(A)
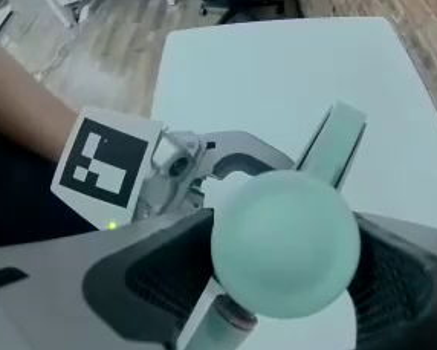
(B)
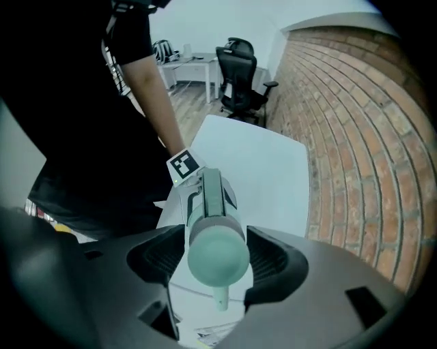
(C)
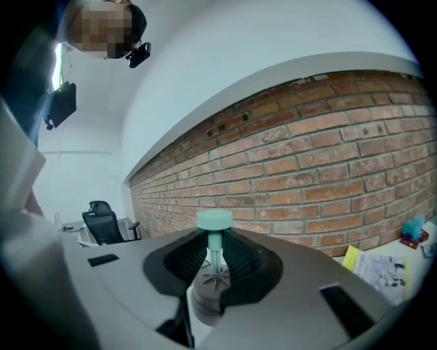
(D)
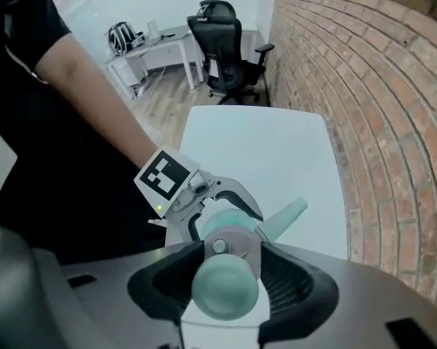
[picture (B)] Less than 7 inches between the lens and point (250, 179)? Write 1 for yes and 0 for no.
0
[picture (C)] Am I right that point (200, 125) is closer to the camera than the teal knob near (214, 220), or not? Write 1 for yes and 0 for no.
0
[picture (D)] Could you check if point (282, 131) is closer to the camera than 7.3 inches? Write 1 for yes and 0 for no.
0
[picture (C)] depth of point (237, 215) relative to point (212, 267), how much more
13.2 inches behind.
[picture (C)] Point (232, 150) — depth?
Somewhere near 17.3 inches.
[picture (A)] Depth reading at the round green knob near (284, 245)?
3.3 inches, roughly.
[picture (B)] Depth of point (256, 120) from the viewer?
Point (256, 120) sits about 56.7 inches away.
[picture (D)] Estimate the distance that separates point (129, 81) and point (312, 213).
Best guess: 115.3 inches.
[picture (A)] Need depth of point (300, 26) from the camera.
17.6 inches.
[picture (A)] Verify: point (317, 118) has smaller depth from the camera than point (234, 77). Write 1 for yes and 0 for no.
1
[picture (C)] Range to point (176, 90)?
Estimated at 17.4 inches.
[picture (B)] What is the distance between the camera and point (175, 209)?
The camera is 13.8 inches from point (175, 209).
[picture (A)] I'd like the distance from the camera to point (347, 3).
Depth: 23.5 inches.
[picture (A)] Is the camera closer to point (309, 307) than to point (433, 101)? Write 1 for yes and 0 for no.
1
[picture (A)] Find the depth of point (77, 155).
It's 6.3 inches away.
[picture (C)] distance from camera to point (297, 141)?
Looks like 11.4 inches.
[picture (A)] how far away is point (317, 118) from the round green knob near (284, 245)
I get 14.4 inches.
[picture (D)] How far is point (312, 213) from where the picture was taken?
It's 13.5 inches away.
